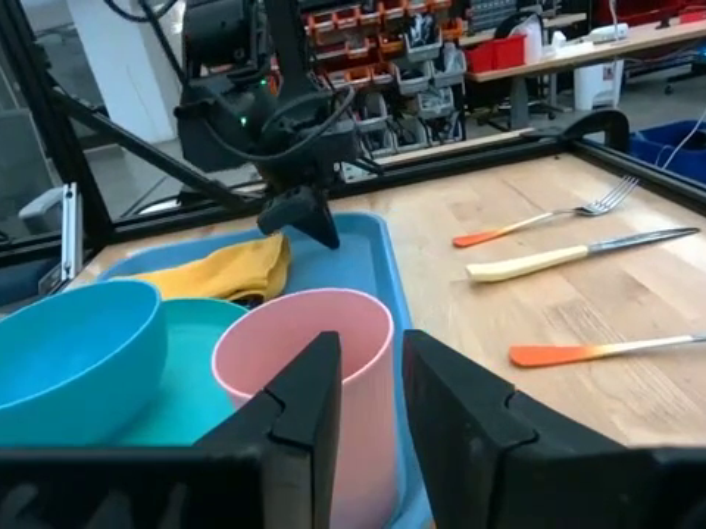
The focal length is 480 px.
Lining my fingers up with the teal plate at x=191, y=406 takes a sideways move of 10 cm left.
Measured against the pink cup and the yellow napkin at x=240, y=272, the gripper tips sit closer to the pink cup.
Distance from the claw tips to the handle at x=486, y=272 is estimated at 33 cm.
To point right at the teal plate, the image-frame shift for the gripper is down.
